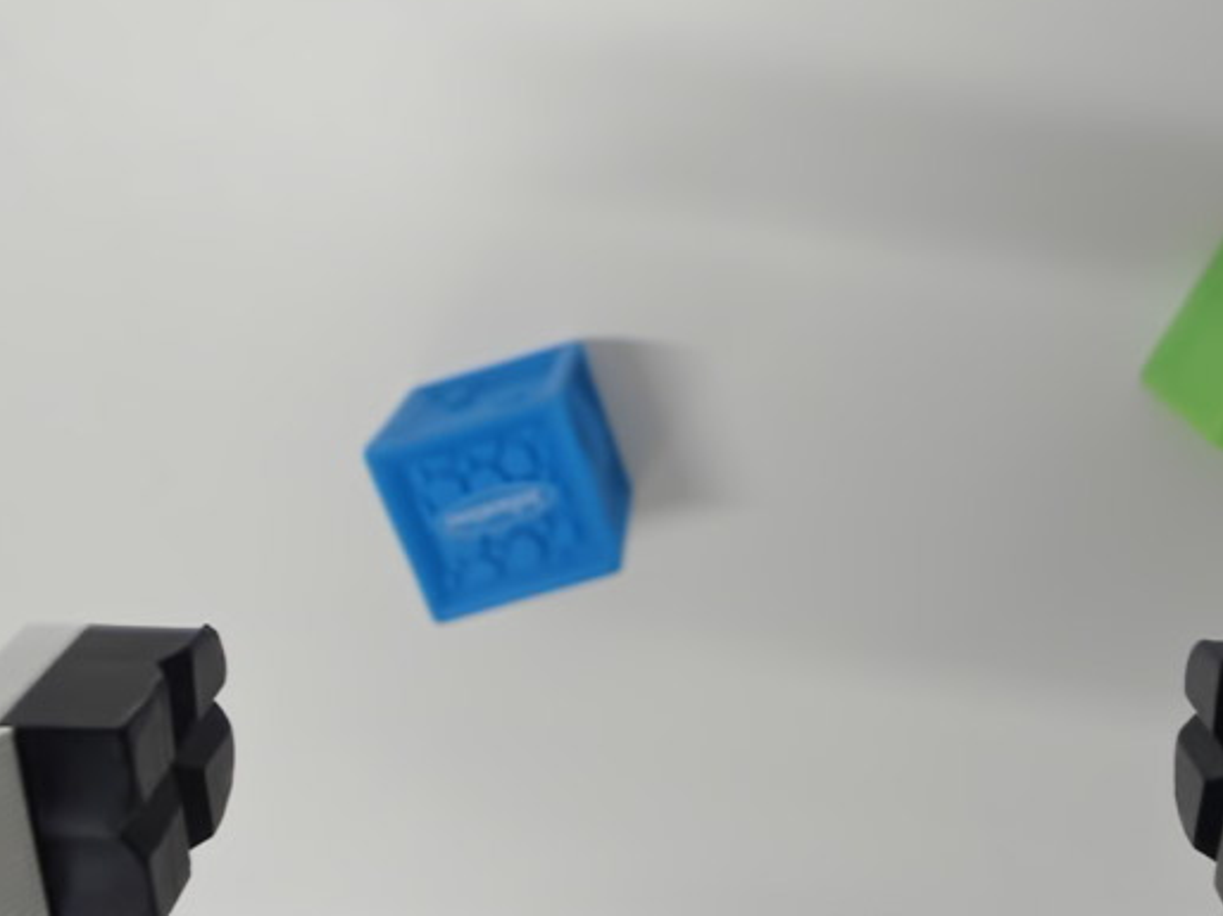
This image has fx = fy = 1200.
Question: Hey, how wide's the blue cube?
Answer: 6.7 cm

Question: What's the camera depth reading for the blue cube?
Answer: 31.6 cm

